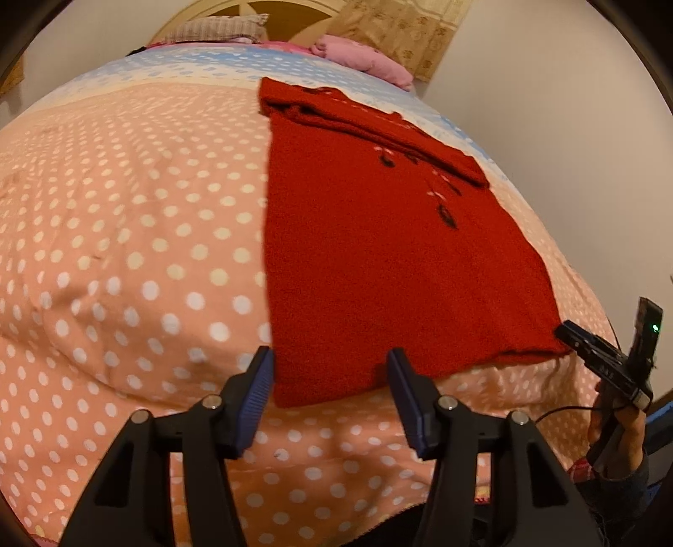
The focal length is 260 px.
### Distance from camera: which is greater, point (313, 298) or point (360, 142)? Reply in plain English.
Looks like point (360, 142).

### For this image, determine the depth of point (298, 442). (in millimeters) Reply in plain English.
Estimated at 134 mm.

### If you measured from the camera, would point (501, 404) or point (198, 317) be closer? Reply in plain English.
Looks like point (198, 317).

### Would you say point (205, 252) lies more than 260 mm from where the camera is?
nope

